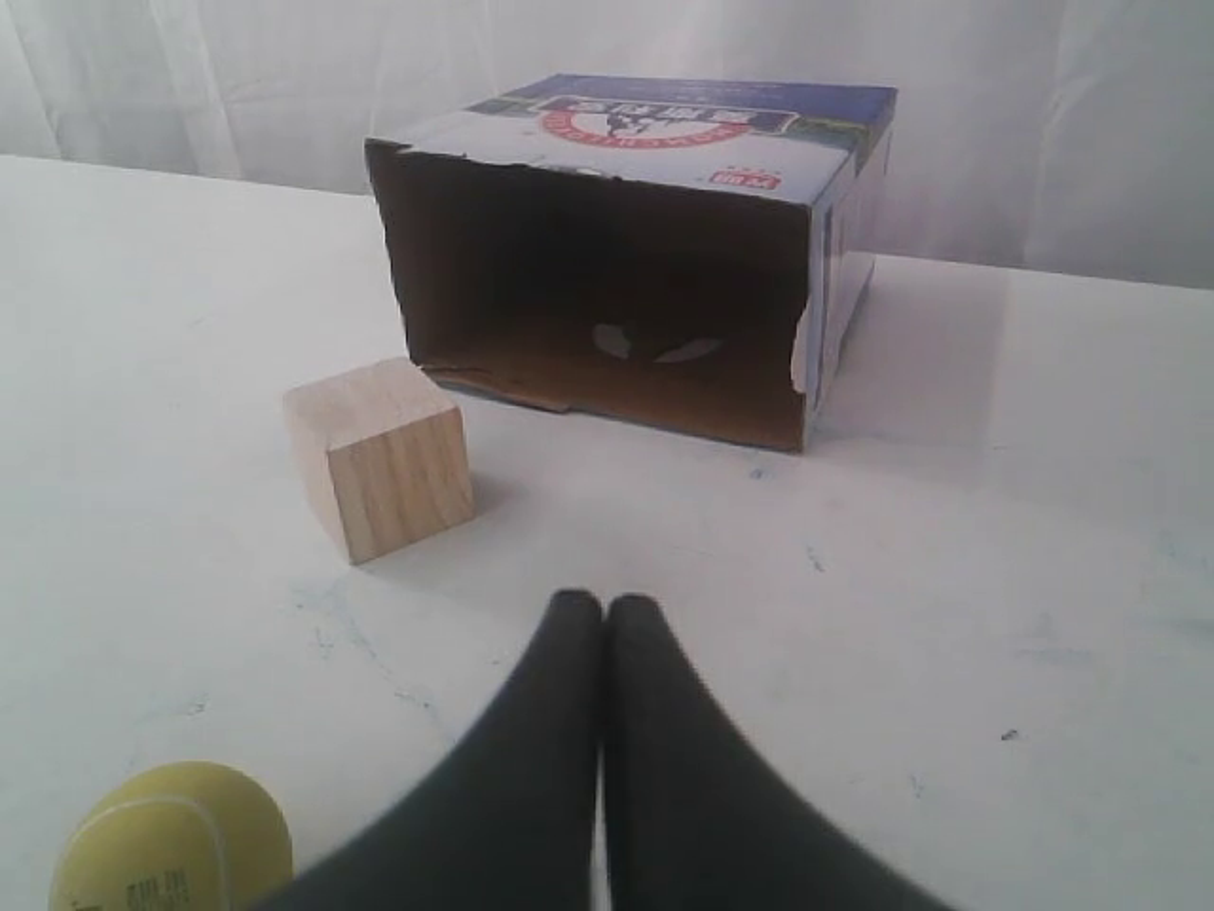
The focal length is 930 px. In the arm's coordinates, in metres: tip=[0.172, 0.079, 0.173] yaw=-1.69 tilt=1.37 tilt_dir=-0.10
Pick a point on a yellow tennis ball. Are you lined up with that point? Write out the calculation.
Yellow tennis ball: at (192, 836)
Going straight down, the gripper lands: below the picture
Gap right in the picture ≈ -0.111 m
Gap up in the picture ≈ 0.062 m
Picture right, in the arm's axes = (cos(yaw), sin(yaw)) = (cos(-1.69), sin(-1.69)) = (-0.119, -0.993)
Picture up, in the arm's axes = (-sin(yaw), cos(yaw)) = (0.993, -0.119)
Move = gap right * picture right + gap up * picture up = -0.111 * (-0.119, -0.993) + 0.062 * (0.993, -0.119) = (0.075, 0.103) m
Target = tip + move = (0.172, 0.079) + (0.075, 0.103) = (0.247, 0.182) m
Distance to move = sqrt(0.075^2 + 0.103^2) = 0.127 m
Lined up (within 0.02 m)? 0.127 >= 0.02, so no
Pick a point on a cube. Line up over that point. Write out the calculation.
Cube: at (376, 431)
Going straight down, the gripper lands: below the picture
Gap right in the picture ≈ -0.099 m
Gap up in the picture ≈ 0.240 m
Picture right, in the arm's axes = (cos(yaw), sin(yaw)) = (cos(-1.69), sin(-1.69)) = (-0.119, -0.993)
Picture up, in the arm's axes = (-sin(yaw), cos(yaw)) = (0.993, -0.119)
Move = gap right * picture right + gap up * picture up = -0.099 * (-0.119, -0.993) + 0.240 * (0.993, -0.119) = (0.250, 0.070) m
Target = tip + move = (0.172, 0.079) + (0.250, 0.070) = (0.422, 0.149) m
Distance to move = sqrt(0.250^2 + 0.070^2) = 0.260 m
Lined up before the move (within 0.02 m)? 0.260 >= 0.02, so no
